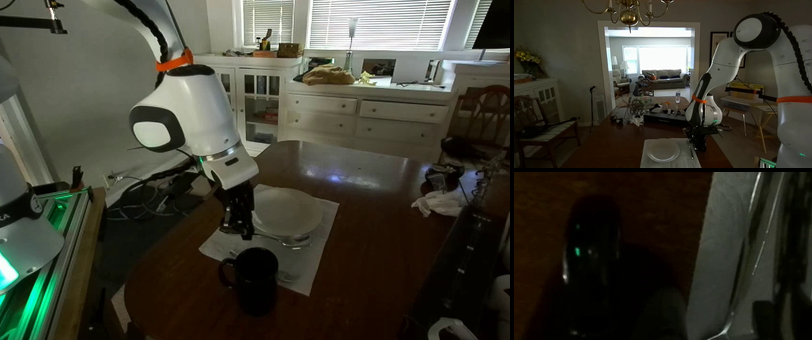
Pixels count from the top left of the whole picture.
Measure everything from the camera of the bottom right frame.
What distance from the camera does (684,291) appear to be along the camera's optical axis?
0.802 ft

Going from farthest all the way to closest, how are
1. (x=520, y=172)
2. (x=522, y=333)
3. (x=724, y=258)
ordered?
(x=522, y=333) → (x=724, y=258) → (x=520, y=172)

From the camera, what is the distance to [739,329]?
0.830ft

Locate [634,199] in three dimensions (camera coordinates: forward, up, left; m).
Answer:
(0.220, 0.029, 0.014)

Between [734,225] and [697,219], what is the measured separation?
0.067 ft

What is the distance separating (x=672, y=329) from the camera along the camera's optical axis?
0.627 feet

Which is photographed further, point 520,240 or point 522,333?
point 522,333

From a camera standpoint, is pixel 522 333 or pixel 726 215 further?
pixel 522 333

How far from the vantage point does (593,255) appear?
0.16m

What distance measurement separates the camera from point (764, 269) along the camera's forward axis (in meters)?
0.23

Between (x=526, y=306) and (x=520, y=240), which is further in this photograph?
(x=526, y=306)

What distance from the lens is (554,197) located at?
0.721 ft

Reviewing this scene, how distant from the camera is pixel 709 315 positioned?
25.4cm

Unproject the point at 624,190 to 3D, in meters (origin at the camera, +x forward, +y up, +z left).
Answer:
(0.218, 0.033, 0.019)

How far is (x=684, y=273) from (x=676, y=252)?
0.58 inches

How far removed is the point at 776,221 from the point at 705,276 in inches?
2.02

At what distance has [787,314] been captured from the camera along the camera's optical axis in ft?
0.59

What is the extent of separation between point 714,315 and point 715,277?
2.7cm

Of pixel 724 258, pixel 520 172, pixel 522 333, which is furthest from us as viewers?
pixel 522 333

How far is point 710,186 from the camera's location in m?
0.22

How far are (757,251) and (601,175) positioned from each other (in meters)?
0.09

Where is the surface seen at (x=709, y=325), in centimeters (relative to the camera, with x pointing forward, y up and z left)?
(25.7, -4.4, -2.9)
